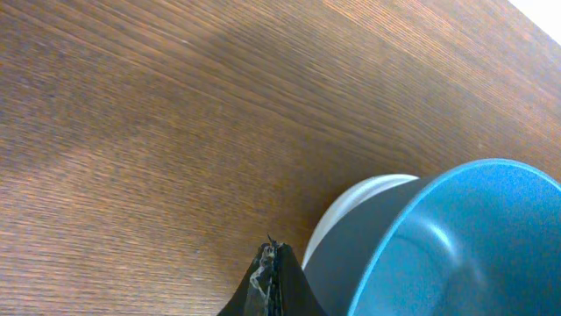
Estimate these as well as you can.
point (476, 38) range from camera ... 0.302 m.
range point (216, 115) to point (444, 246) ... 0.166 m.
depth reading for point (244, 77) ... 0.185 m.
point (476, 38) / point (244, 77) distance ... 0.272 m.
